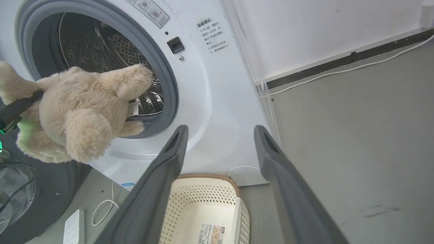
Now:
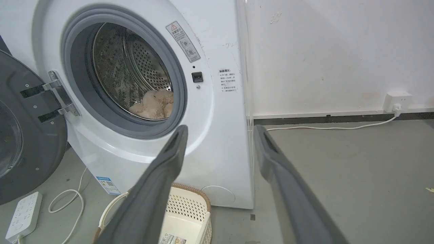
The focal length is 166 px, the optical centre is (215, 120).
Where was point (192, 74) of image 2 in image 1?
[168, 43]
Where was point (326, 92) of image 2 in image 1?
[345, 24]
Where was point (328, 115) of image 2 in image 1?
[353, 52]
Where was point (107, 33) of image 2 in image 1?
[69, 31]
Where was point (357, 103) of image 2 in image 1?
[386, 27]
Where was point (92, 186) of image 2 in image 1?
[123, 193]
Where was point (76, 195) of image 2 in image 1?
[112, 204]
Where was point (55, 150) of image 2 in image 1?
[67, 171]
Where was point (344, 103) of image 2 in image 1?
[371, 32]
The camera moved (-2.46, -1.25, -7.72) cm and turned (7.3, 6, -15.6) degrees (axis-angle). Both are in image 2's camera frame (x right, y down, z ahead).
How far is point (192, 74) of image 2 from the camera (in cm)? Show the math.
Same point in image 1: (168, 43)
Lens distortion: small
Without the rotation = (168, 43) rotated by (-7.3, -6, 15.6) degrees = (171, 54)
Parallax in x = 171 - 192 = -21 px
Pixels from centre = 171 - 215 = -44 px
Depth = (focal length * move right - pixels from centre * move ahead) / parallax = (166 * (-2.46) - (-44) * (-7.72)) / (-21) = (-408.36 - 339.68) / (-21) = -748.04 / (-21) = 35.6 cm
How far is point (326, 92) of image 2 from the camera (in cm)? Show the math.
Same point in image 1: (345, 24)
Lens distortion: too large to triangulate
Estimated depth ~ 81.1 cm
